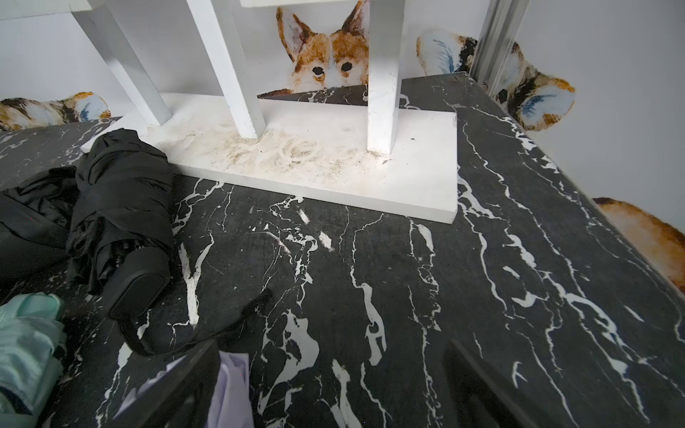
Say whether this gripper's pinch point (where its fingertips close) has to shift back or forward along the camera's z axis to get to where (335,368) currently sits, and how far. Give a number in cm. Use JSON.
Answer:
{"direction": "forward", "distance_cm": 6.1}

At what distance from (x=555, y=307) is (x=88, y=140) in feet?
1.94

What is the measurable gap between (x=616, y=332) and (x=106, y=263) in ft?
1.15

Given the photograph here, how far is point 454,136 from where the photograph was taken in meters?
0.27

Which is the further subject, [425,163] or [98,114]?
[98,114]

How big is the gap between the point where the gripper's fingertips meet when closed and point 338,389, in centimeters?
7.4

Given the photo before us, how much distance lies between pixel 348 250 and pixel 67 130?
1.672ft

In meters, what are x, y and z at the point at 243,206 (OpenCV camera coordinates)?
(-0.093, -0.010, 0.250)

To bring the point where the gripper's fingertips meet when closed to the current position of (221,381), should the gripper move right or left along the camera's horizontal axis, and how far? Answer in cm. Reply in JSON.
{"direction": "left", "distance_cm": 5.4}

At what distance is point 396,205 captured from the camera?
222 mm

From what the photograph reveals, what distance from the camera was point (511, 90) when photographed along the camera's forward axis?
1.203ft

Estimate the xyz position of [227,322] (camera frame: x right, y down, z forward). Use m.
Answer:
(-0.079, 0.074, 0.180)

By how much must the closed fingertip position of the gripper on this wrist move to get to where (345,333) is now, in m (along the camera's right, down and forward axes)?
(0.009, 0.026, 0.073)

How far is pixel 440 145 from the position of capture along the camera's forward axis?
10.16 inches

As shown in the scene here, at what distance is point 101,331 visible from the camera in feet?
0.61

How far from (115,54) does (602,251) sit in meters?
0.51

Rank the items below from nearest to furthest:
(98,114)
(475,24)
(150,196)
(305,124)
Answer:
(150,196), (305,124), (475,24), (98,114)

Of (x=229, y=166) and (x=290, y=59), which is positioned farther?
(x=290, y=59)

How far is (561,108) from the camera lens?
296 millimetres

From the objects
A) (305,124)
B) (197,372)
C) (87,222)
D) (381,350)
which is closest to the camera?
(197,372)

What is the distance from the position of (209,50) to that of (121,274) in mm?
202

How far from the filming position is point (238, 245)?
221mm

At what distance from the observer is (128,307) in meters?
0.18

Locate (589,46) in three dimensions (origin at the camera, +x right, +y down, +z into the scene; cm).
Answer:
(28.2, -17.4, 26.2)

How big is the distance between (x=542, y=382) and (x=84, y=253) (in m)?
0.33

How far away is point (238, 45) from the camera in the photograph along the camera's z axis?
0.24 m

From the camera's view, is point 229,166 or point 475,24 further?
point 475,24
